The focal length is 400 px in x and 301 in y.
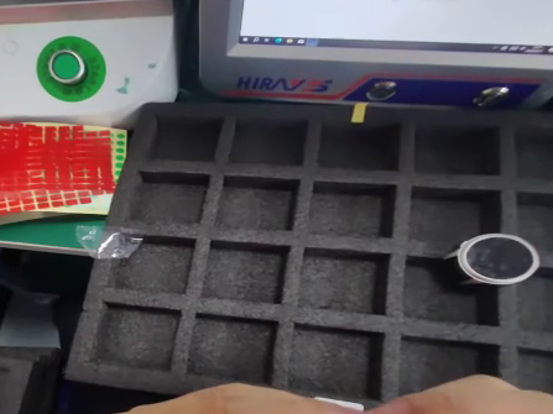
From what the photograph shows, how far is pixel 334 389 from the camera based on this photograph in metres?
0.259

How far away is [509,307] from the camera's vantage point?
0.296 metres

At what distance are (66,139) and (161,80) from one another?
104 millimetres

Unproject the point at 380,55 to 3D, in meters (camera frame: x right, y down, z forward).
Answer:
(0.065, -0.137, 0.386)

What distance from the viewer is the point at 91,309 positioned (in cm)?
24.5

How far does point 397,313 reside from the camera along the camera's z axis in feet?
0.925

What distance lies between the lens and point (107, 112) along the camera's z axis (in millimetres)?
360

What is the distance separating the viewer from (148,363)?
245mm

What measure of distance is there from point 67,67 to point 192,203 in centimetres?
17.4

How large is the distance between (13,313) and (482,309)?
0.958 meters

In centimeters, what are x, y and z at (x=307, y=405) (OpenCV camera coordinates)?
(1.2, 7.5, 10.8)

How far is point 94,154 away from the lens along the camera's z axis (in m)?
0.348

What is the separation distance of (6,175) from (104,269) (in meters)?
0.151

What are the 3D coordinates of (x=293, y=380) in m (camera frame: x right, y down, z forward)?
(0.017, 0.155, 0.259)

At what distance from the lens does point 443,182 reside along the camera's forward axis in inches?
13.78

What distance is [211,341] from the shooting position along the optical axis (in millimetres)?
262
